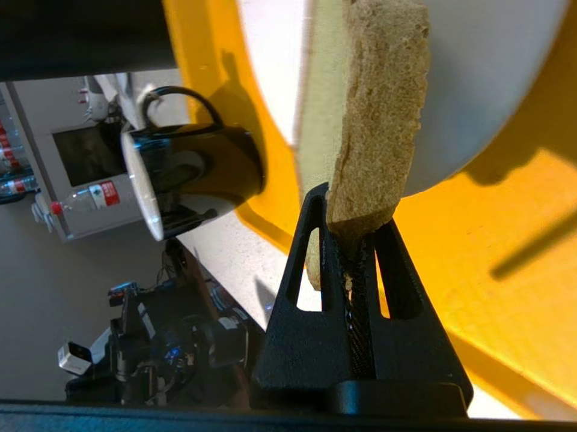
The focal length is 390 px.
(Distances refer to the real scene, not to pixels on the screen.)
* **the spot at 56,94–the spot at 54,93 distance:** 7 millimeters
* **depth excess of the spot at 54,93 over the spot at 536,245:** 1745 millimeters
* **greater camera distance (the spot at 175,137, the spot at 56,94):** The spot at 56,94
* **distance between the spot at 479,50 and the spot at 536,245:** 77 millimeters
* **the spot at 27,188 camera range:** 1977 millimeters
